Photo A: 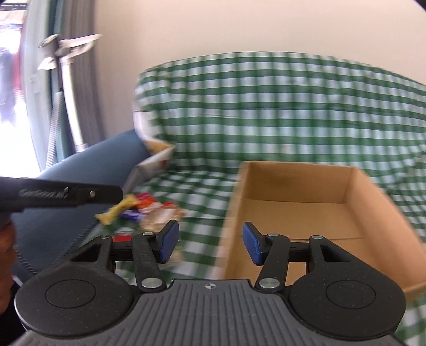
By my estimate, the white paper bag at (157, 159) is 59.2 centimetres from the camera.
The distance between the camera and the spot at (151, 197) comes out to 57.7 centimetres.
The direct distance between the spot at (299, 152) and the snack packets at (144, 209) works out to 50.9 centimetres.
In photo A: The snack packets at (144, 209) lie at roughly 52.3 centimetres from the camera.
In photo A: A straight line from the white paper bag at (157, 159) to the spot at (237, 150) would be 25.1 centimetres long.
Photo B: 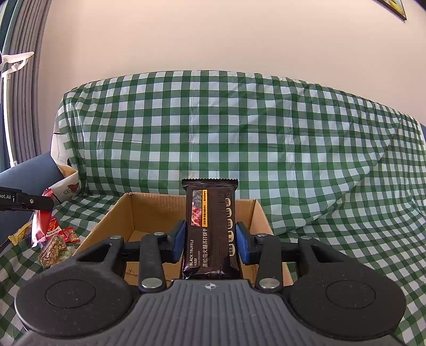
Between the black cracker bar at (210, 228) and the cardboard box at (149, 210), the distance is 30.7 centimetres.
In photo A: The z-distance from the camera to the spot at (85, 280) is 5.1 centimetres.
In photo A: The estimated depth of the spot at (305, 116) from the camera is 58.4 centimetres.
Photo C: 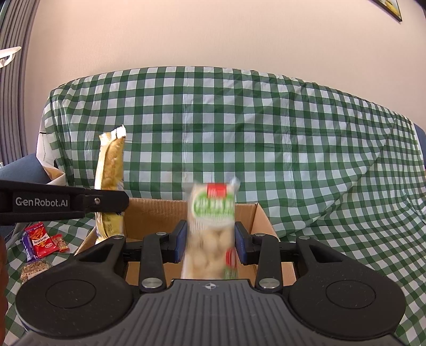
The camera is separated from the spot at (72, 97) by 51.4 centimetres.
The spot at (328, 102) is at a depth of 58.9 centimetres.
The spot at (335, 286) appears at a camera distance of 4.8 centimetres.
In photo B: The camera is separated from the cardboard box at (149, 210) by 41.4 centimetres.
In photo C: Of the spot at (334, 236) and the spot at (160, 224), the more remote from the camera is the spot at (334, 236).
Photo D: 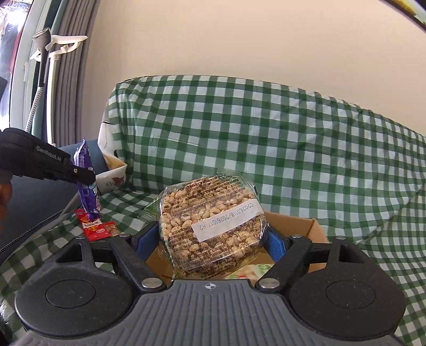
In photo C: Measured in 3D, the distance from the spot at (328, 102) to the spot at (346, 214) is 39.8 centimetres.
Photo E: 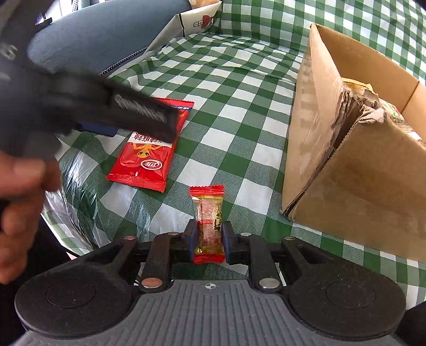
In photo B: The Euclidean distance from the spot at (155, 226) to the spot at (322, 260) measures 40.4 centimetres.
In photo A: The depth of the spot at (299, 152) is 60.5 centimetres.
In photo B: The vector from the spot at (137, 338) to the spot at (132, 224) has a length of 42.4 centimetres.
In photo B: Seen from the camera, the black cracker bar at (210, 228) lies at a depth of 14.0 centimetres.
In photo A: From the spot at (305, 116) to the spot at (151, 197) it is 55.5 centimetres.
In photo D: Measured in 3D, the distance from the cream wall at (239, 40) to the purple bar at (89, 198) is 79.0 centimetres.
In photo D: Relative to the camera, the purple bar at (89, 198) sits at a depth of 22.8 centimetres.
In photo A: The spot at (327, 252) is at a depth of 7.6 centimetres.
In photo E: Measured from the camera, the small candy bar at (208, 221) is 12.5 centimetres away.
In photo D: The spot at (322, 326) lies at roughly 3.4 centimetres from the camera.
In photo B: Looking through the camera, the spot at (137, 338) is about 3.3 centimetres away.
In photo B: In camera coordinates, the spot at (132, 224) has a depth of 42.1 centimetres.
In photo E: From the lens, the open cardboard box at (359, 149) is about 8.8 centimetres away.
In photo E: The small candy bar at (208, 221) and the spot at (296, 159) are 10.4 centimetres apart.
